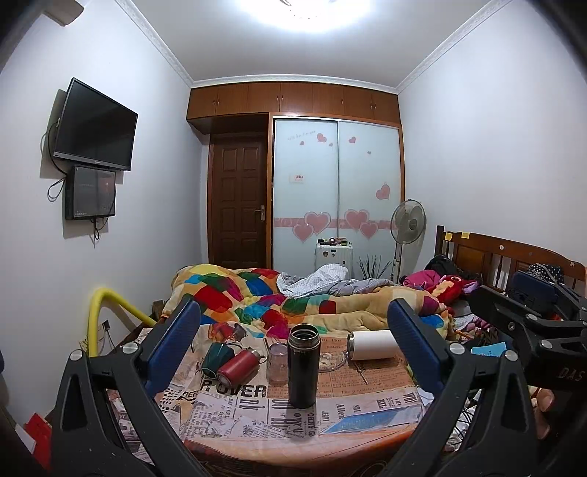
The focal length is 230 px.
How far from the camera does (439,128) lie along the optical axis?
5.055 ft

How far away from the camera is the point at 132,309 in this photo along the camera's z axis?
1.221 m

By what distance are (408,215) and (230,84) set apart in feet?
7.993

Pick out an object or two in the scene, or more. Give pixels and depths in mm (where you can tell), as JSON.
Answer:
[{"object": "dark green cup", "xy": [217, 357], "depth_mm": 484}, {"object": "white cup", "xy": [373, 345], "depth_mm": 519}, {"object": "patchwork quilt", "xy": [294, 300], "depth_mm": 1106}, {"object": "newspaper-print tablecloth", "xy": [235, 408], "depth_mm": 381}, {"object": "black flask", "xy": [303, 367], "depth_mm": 367}, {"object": "clear tumbler", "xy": [276, 361]}]

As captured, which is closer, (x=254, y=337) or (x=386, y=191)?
(x=254, y=337)

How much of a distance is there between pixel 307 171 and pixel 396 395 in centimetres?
224.9

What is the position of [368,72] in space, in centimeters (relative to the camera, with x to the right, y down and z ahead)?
(82.6, -181.9, 190.5)

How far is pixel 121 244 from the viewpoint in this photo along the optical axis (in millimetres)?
1269

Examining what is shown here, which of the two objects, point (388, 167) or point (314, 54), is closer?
point (314, 54)

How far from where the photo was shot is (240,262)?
10.071ft

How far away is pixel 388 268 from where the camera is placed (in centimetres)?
242.6

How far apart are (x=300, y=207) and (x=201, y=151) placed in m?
1.686

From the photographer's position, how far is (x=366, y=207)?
2.408 metres

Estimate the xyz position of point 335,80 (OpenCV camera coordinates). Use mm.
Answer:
(492, -1831, 2148)

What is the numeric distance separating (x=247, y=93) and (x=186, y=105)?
736 mm

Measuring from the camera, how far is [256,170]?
9.587ft

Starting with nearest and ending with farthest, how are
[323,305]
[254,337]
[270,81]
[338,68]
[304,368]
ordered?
1. [304,368]
2. [254,337]
3. [323,305]
4. [338,68]
5. [270,81]

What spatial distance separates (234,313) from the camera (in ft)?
3.059
